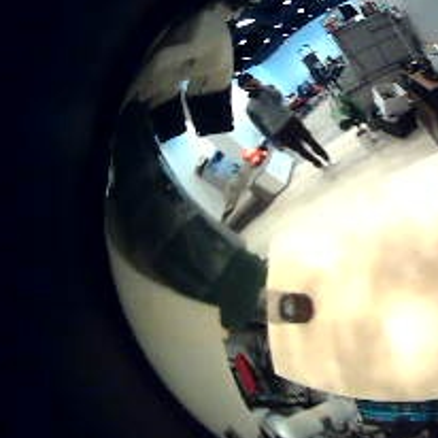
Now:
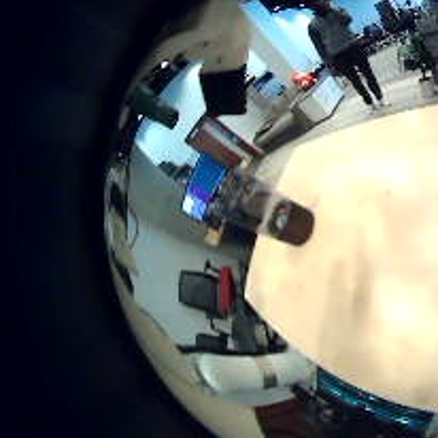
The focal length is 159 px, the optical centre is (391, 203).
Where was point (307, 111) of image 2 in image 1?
[264, 186]
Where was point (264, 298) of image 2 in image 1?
[295, 368]
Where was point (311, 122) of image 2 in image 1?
[270, 195]
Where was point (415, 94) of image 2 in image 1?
[357, 147]
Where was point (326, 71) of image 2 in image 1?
[271, 145]
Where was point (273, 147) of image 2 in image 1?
[241, 226]
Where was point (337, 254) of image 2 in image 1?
[337, 320]
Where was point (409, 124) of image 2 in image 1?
[354, 209]
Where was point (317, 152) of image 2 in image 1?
[292, 243]
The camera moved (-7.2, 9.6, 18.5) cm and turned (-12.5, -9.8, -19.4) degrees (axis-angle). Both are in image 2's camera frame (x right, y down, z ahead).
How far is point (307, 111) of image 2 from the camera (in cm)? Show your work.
In image 1: (264, 186)
Lens distortion: too large to triangulate
Depth ≈ 228.5 cm
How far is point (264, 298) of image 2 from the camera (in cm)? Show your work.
In image 1: (295, 368)
Lens distortion: too large to triangulate
Depth ≈ 39.2 cm
